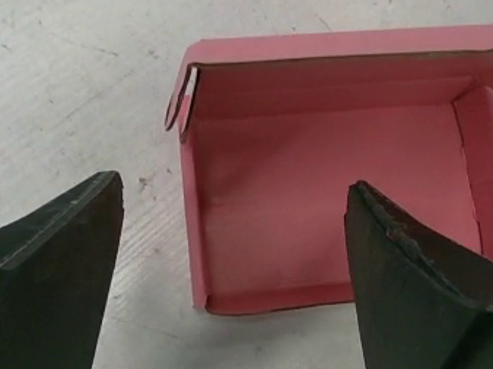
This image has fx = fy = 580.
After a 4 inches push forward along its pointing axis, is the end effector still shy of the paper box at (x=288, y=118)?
No
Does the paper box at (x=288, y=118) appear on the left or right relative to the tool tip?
Hmm, right.
